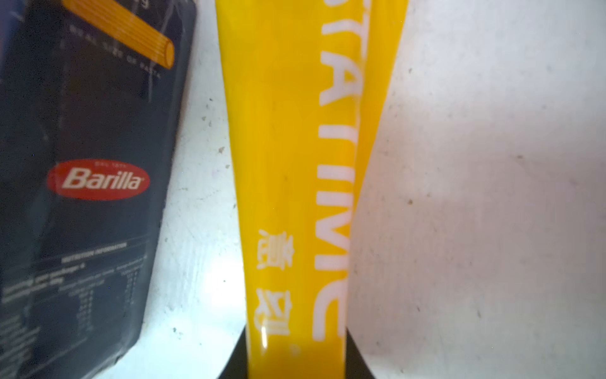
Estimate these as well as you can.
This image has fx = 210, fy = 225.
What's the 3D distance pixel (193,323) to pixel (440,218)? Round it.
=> Roughly 14 centimetres in a straight line.
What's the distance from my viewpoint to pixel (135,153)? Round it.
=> It's 10 centimetres away.
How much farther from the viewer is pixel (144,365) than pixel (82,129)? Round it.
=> Pixel (144,365) is 5 centimetres farther back.
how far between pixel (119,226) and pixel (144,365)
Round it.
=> Close to 9 centimetres.
